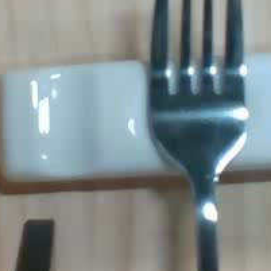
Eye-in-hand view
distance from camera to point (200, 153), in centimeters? Approx. 22.5 cm.
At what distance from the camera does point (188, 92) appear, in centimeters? Approx. 22.7 cm.
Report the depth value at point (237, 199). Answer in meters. Approx. 0.235 m.
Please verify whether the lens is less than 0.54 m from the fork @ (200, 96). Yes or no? Yes.
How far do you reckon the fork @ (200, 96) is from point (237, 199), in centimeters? Approx. 3.2 cm.
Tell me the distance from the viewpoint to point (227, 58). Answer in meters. Approx. 0.228 m.
